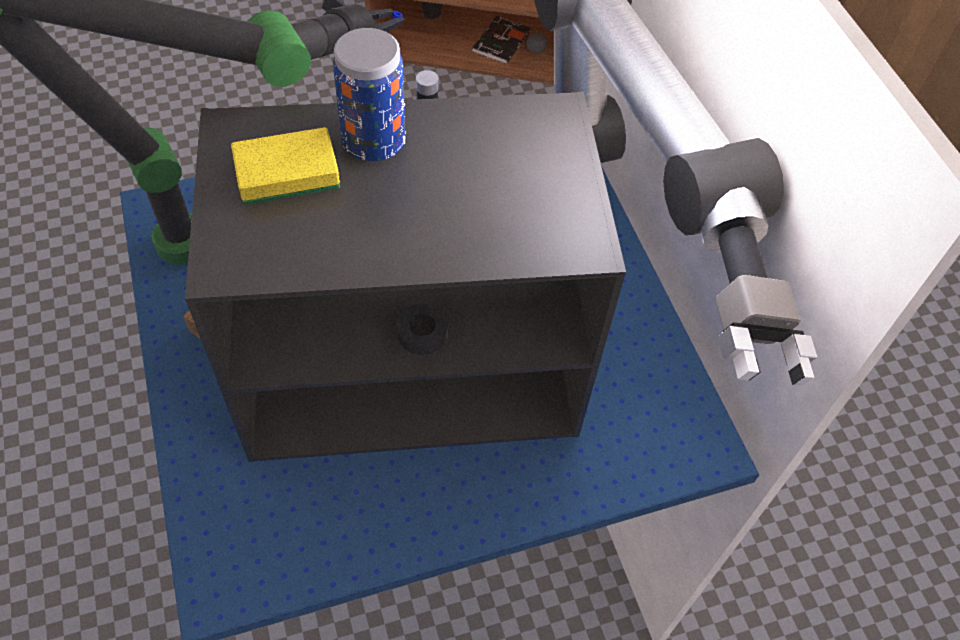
The sponge seen at (285, 165) lies at roughly 100.6 centimetres from the camera.
The range offset of the spot at pixel (93, 113) beyond the jar seen at (370, 93) is 20.2 centimetres.
For the spot at pixel (233, 329) versus the spot at pixel (375, 386), closer to the camera is the spot at pixel (233, 329).
The distance of the spot at pixel (355, 394) from the sponge seen at (285, 165) is about 41.1 centimetres.
